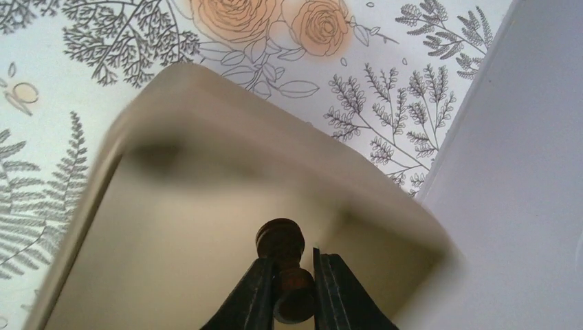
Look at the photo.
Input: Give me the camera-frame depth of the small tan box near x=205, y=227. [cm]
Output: 15.1 cm
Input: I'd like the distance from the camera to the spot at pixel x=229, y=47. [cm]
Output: 12.9 cm
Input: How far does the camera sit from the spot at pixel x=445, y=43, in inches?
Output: 6.6 in
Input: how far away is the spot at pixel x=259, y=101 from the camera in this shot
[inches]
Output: 5.5 in
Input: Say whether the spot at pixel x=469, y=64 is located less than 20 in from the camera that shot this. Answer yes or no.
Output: Yes
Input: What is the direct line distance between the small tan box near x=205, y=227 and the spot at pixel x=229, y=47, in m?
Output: 0.088 m
